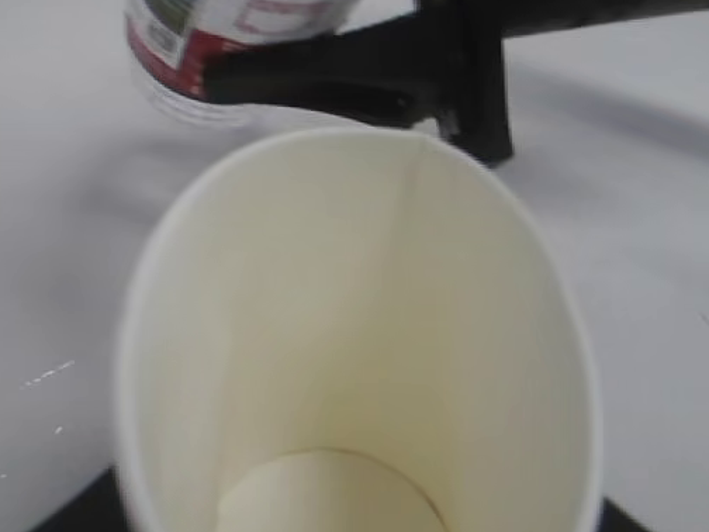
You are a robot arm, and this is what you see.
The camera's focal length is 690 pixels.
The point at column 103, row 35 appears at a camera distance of 386 mm.
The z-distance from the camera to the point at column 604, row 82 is 434 mm.
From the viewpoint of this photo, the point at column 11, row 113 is 322 mm away.
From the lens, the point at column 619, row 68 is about 452 mm away.
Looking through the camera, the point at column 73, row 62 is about 361 mm away.
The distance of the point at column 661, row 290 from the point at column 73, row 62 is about 307 mm.
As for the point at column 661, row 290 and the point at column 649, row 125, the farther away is the point at column 649, row 125.
